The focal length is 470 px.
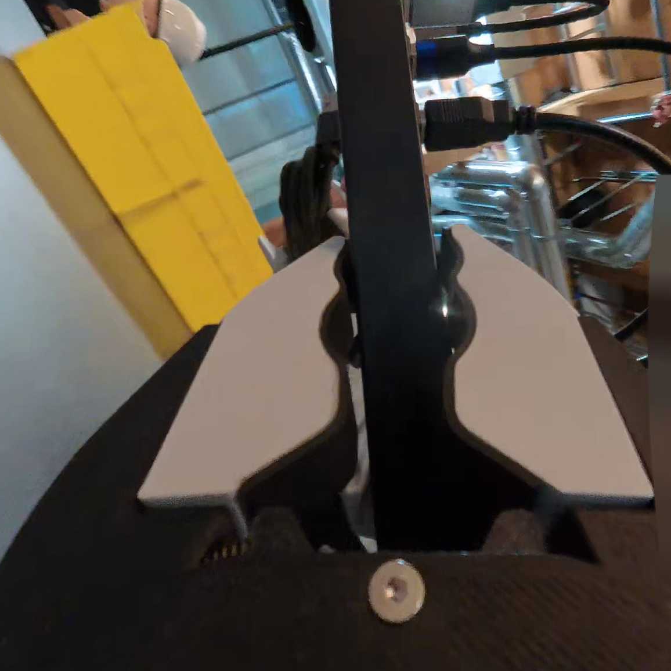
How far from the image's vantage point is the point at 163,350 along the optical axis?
0.35 metres

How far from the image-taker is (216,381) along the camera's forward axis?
0.09 meters

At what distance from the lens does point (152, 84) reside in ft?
1.24

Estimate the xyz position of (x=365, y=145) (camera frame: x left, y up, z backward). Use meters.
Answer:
(-0.008, 0.048, -0.111)

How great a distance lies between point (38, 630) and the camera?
6.1 centimetres

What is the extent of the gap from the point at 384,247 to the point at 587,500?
0.07 metres

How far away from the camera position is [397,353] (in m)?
0.11

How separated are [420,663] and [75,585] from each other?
4.1 centimetres

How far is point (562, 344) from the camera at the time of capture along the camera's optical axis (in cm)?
8.3

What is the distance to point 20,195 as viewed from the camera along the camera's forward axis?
0.25 metres

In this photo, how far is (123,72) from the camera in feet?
1.22

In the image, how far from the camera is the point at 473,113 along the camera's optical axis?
12.1 cm

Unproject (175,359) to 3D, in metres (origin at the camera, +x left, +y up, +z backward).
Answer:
(0.028, -0.003, -0.092)

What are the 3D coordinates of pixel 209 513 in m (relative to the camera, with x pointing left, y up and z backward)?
(0.015, -0.022, -0.069)
